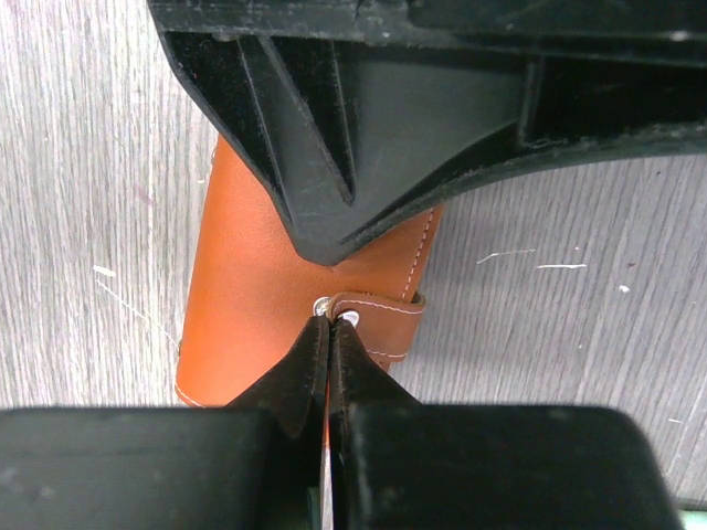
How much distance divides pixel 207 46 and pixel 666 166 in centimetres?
15.0

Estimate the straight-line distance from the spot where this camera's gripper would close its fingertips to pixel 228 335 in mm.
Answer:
37

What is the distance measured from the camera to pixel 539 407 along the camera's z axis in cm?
3.5

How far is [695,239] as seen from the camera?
0.168 m

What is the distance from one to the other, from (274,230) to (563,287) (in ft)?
0.349

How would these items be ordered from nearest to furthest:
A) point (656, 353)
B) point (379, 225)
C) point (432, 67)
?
1. point (432, 67)
2. point (379, 225)
3. point (656, 353)

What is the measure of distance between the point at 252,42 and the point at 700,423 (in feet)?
0.702

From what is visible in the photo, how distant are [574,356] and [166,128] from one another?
172 mm

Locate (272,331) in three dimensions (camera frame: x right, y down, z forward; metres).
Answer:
(-0.027, 0.022, 0.159)

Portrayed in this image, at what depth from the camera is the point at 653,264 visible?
0.172 m

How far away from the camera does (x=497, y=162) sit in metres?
0.074

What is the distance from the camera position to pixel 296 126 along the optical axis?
0.331 ft

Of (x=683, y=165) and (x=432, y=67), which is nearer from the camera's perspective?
(x=432, y=67)

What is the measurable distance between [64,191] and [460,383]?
0.548 ft

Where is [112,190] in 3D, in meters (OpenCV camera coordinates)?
(-0.088, -0.027, 0.171)

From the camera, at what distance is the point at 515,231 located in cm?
17.0

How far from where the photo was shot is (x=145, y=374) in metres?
0.195

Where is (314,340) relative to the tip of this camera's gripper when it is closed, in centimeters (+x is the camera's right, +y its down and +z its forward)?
(-0.2, -0.1, -2.9)

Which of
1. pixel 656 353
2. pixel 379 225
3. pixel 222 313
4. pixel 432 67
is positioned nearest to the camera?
pixel 432 67

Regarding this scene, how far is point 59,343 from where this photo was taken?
0.631 feet

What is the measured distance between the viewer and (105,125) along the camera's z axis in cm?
16.3

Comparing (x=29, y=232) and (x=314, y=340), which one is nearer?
(x=314, y=340)

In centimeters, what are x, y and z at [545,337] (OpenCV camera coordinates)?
(7.2, 2.7, 18.2)

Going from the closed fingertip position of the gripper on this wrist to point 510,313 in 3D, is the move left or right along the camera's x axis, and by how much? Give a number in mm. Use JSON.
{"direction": "right", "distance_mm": 67}

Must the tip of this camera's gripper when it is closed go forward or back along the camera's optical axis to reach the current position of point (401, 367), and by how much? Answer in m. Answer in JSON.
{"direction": "forward", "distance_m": 0.040}

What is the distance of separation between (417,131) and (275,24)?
33 mm
